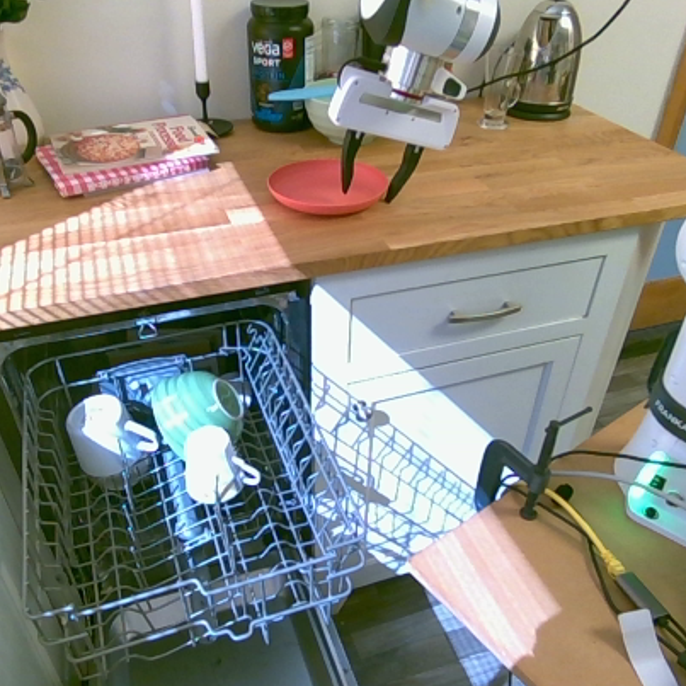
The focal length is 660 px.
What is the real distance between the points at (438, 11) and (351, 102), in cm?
18.5
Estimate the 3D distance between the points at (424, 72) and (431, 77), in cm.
1.5
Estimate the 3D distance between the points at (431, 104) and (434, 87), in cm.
3.5
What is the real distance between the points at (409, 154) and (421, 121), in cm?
5.3
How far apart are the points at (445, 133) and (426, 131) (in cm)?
3.2
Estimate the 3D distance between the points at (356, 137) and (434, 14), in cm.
22.1
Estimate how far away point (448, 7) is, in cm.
79.1
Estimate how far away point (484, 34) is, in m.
0.82
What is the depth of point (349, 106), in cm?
94.3
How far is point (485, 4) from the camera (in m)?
0.81
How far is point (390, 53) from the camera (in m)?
0.92
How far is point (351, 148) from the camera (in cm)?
98.8
